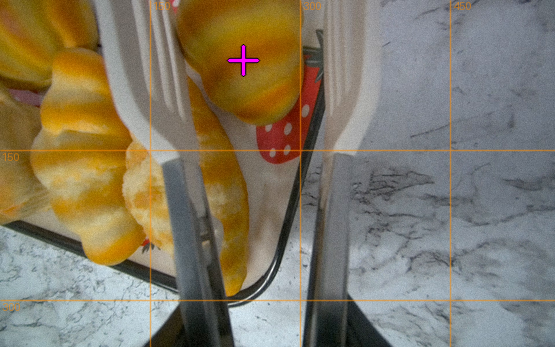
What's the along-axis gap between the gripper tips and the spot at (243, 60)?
3.8 centimeters
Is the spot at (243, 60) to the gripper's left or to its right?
left
